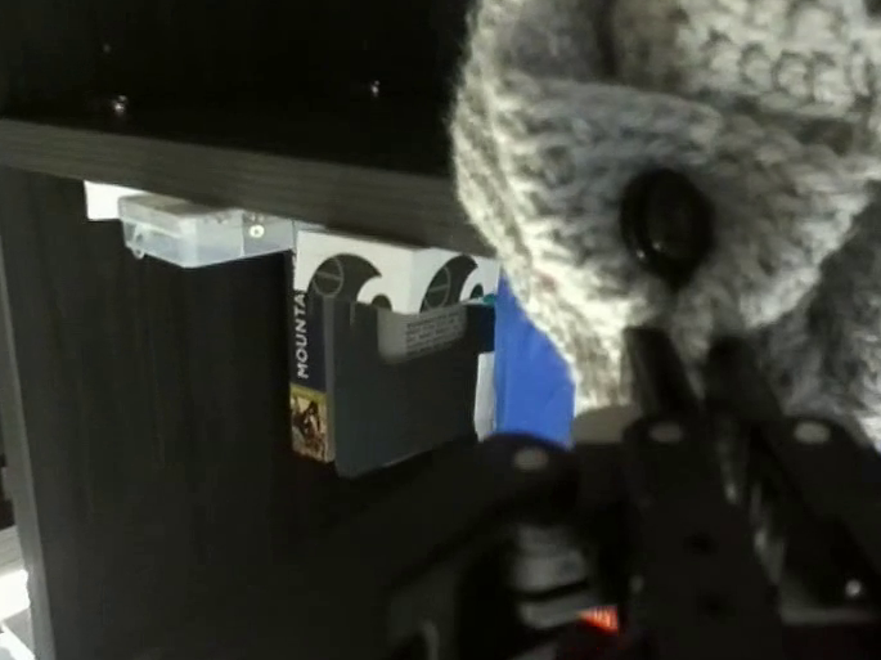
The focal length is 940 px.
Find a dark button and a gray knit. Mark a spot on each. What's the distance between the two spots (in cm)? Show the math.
Dark button: pixel (665, 205), depth ~ 15.5 cm
Gray knit: pixel (814, 12), depth ~ 14.1 cm
Difference in the image plane ~ 3.4 cm
Depth difference = 15.5 - 14.1 = 1.4 cm
Straight-line distance = sqrt(difference in the image plane**2 + depth difference**2) = sqrt(3.4**2 + 1.4**2) = 3.7 cm
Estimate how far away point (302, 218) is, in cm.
36.6
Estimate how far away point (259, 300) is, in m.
0.68
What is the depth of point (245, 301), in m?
0.67
